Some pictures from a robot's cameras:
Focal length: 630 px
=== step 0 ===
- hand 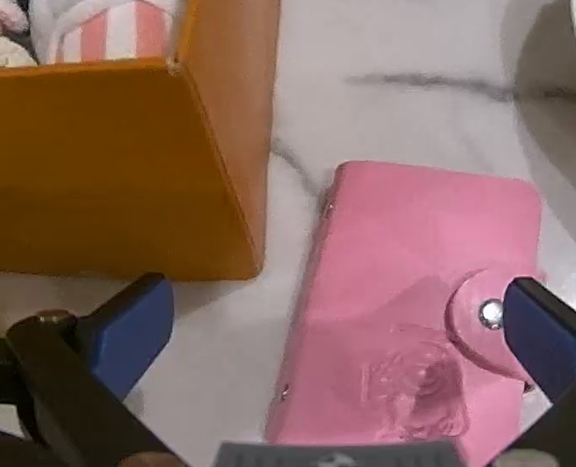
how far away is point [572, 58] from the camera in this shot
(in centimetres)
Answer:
25.2 centimeters.
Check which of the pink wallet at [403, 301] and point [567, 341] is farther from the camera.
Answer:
The pink wallet at [403, 301].
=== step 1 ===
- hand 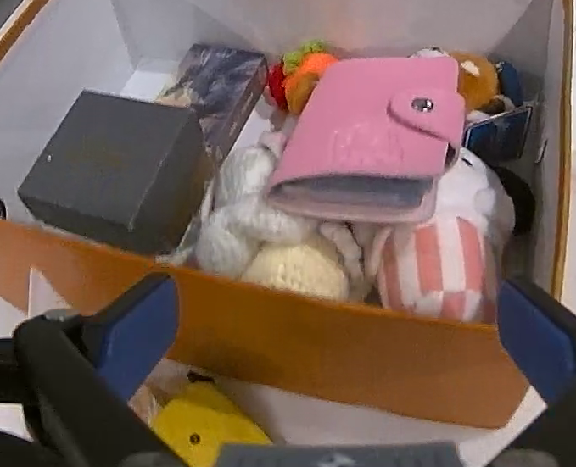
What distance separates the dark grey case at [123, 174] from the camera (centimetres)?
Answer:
30.0 centimeters.
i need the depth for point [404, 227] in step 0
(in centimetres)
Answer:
20.6 centimeters.
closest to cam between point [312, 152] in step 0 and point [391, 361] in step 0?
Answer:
Point [391, 361] in step 0.
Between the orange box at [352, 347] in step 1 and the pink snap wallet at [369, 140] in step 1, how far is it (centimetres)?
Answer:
8.7 centimeters.
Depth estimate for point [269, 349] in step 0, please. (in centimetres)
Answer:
21.5 centimeters.
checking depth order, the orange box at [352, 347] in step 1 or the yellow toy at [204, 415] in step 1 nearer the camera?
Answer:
The orange box.
